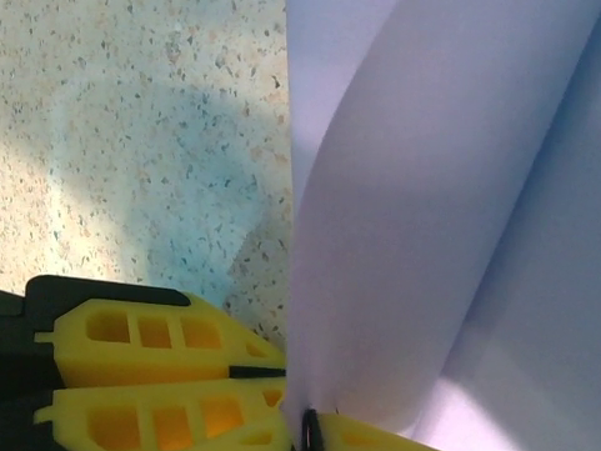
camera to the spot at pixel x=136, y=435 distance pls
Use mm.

It's 98 mm away.

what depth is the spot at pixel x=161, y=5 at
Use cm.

I'd say 14.9 cm.

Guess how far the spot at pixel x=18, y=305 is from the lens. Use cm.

Looks like 10.6 cm.

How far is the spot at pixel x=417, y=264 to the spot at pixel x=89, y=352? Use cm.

About 7.3 cm.

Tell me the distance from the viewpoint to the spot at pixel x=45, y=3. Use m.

Depth: 0.195 m.

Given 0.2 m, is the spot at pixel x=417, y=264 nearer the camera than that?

Yes.

